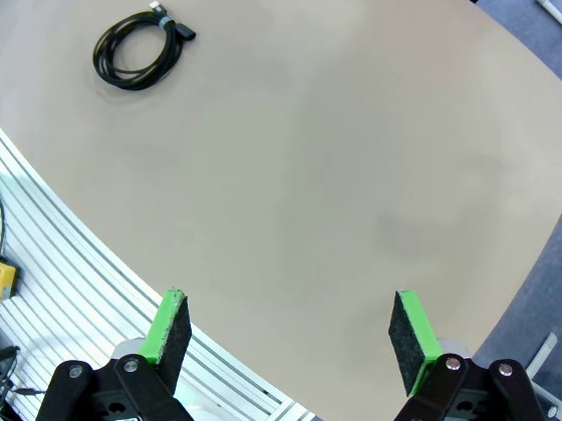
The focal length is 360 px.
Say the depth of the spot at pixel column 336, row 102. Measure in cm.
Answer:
about 43.2 cm
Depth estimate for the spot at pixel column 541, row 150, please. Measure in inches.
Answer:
about 16.2 in
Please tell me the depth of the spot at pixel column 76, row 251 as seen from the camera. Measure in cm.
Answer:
about 59.3 cm
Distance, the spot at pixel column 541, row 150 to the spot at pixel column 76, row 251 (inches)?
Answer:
about 30.4 in
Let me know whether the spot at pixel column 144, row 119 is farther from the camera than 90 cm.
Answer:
no
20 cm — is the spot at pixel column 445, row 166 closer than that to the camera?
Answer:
no
